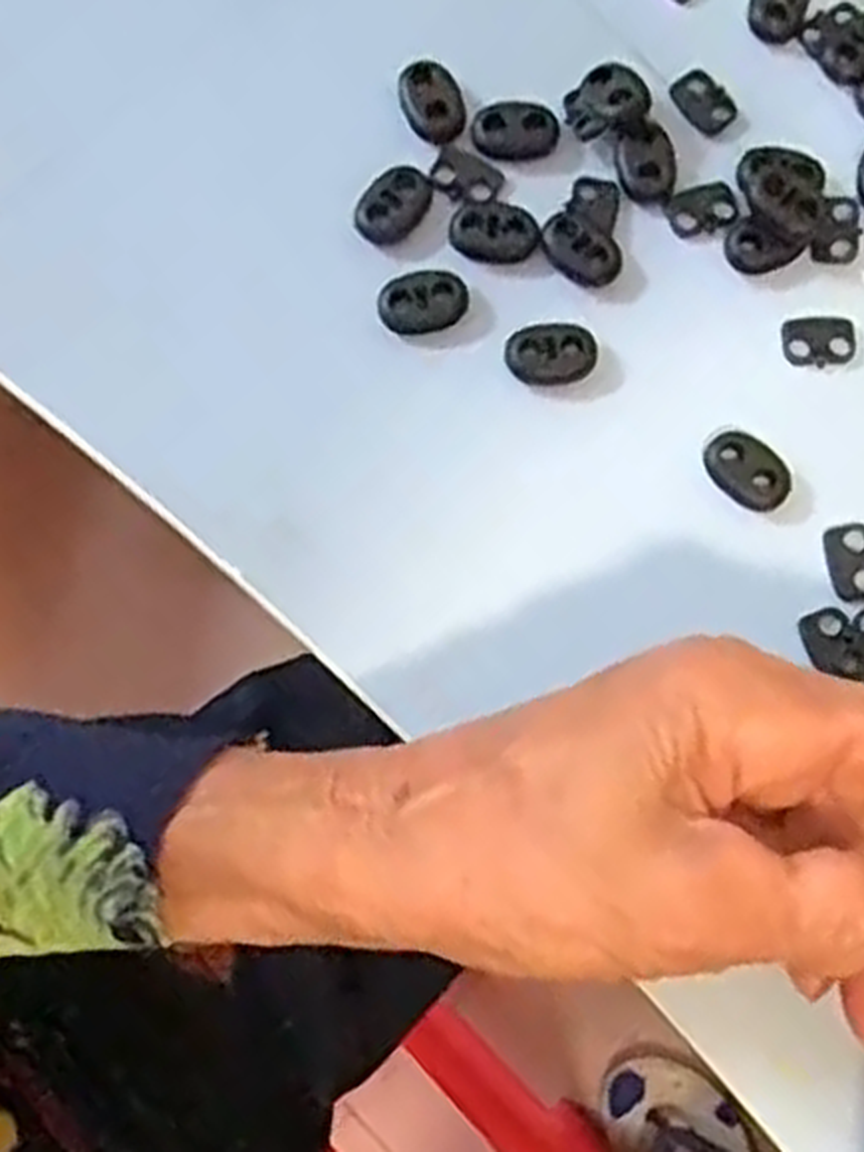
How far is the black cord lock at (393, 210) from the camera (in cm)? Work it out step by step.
Endpoints: (417, 169), (367, 240)
True size: about 2.2 cm
Size in the image = sqrt((417 - 367)^2 + (240 - 169)^2) = 87 px
Focal length: about 1250 px
Depth = focal length * true size / size in the image = 1250 * 2.2 / 87 = 31.6 cm
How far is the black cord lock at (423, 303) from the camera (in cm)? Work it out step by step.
Endpoints: (376, 302), (469, 302)
True size: about 2.3 cm
Size in the image = 469 - 376 = 93 px
Depth = focal length * true size / size in the image = 1250 * 2.3 / 93 = 30.9 cm
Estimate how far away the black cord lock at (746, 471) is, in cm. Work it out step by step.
Endpoints: (710, 440), (784, 502)
True size: about 2.3 cm
Size in the image = sqrt((784 - 710)^2 + (502 - 440)^2) = 97 px
Depth = focal length * true size / size in the image = 1250 * 2.3 / 97 = 29.6 cm
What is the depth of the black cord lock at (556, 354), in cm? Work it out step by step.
Endpoints: (504, 354), (597, 354)
True size: about 2.3 cm
Size in the image = 597 - 504 = 93 px
Depth = focal length * true size / size in the image = 1250 * 2.3 / 93 = 30.9 cm
